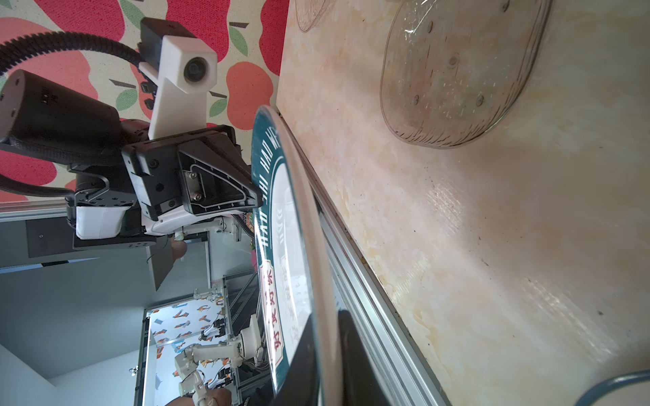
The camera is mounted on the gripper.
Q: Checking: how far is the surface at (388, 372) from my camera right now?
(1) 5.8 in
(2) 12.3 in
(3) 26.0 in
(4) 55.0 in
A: (2)
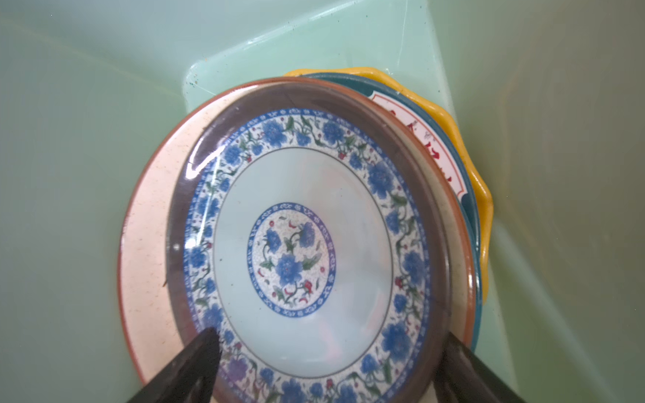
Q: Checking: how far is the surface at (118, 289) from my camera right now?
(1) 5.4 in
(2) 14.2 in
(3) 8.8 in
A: (1)
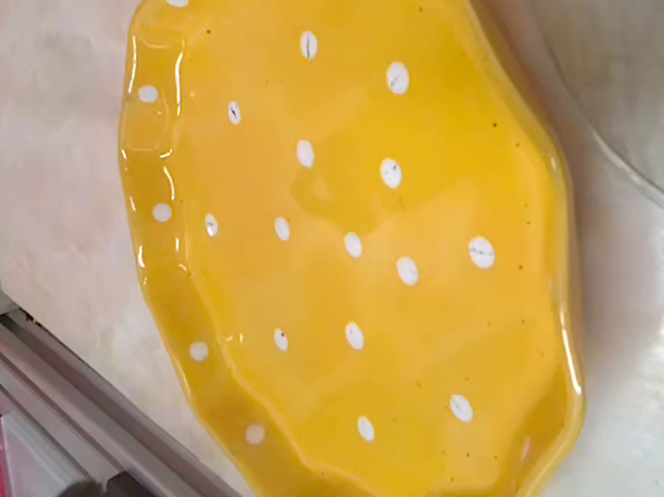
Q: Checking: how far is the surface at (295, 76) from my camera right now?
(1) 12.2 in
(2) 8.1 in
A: (2)
